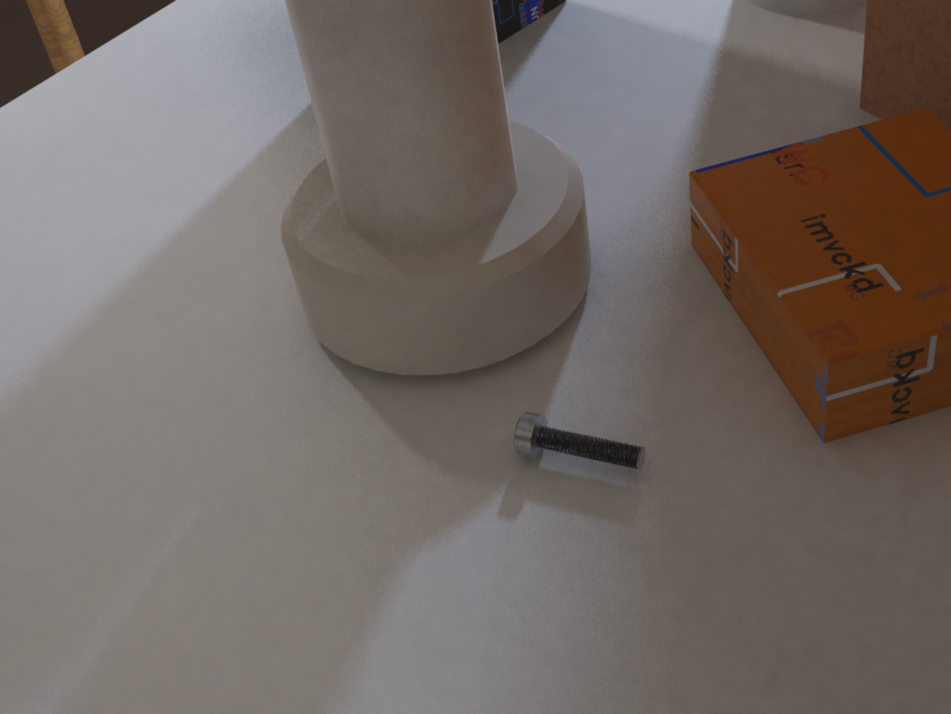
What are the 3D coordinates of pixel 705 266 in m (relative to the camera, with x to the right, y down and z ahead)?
(0.068, -0.027, 0.369)

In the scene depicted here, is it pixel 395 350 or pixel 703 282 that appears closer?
pixel 395 350

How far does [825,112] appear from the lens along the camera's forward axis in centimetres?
42.2

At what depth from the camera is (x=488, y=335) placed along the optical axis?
1.116 feet

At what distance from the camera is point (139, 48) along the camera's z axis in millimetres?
531

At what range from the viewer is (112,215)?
0.437m

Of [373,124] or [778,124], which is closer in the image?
[373,124]

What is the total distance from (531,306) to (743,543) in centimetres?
8.8

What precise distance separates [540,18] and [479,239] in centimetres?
19.4

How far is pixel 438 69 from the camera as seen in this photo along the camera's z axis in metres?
0.307

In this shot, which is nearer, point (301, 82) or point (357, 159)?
point (357, 159)

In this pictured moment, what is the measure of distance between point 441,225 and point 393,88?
43 mm

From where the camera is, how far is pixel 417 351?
341 millimetres

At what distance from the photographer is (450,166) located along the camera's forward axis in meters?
0.325

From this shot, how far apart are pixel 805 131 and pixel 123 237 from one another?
0.232 meters

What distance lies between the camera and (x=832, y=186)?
344 millimetres

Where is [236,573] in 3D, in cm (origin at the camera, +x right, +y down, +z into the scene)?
(-5.9, 5.3, 30.9)
